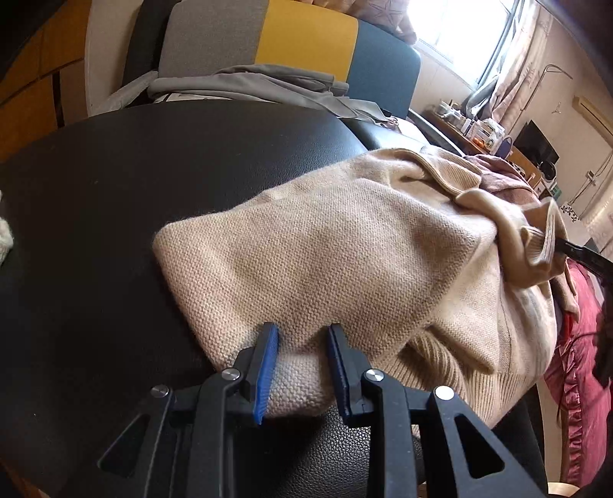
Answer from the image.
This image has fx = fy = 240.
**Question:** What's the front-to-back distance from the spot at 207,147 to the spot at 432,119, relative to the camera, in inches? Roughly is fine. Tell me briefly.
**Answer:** 34 inches, approximately.

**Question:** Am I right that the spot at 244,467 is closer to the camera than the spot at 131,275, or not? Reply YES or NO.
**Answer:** YES.

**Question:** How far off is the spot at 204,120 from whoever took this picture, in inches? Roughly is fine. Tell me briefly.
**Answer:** Looks like 11 inches.

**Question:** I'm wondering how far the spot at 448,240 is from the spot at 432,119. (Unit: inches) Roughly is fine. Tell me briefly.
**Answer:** Approximately 61 inches.

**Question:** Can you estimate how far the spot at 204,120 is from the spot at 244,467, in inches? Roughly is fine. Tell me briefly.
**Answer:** Roughly 15 inches in a straight line.

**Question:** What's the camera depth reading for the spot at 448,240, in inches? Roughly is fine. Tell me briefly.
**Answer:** 5 inches from the camera.

